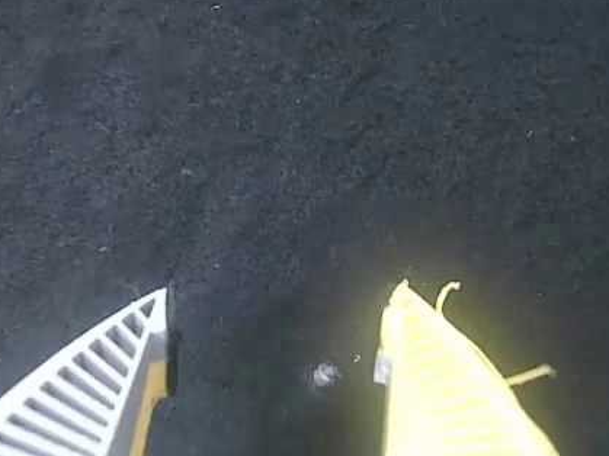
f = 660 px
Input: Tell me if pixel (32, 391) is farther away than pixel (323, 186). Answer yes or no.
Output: no
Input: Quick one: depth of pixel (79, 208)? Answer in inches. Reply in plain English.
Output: Somewhere near 6.8 inches.
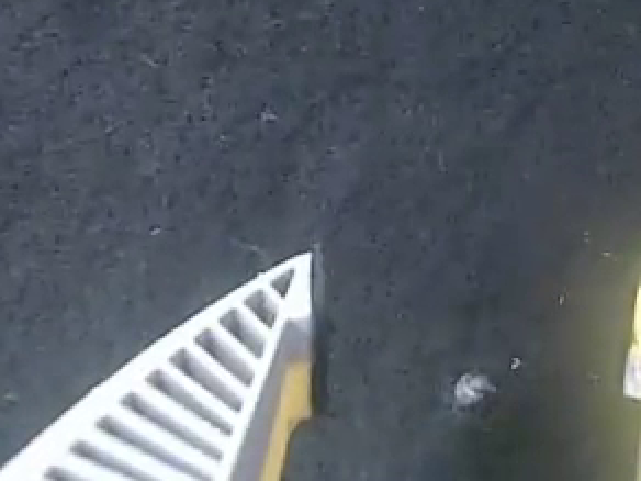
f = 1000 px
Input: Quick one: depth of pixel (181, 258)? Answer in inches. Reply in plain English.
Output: Somewhere near 7.5 inches.
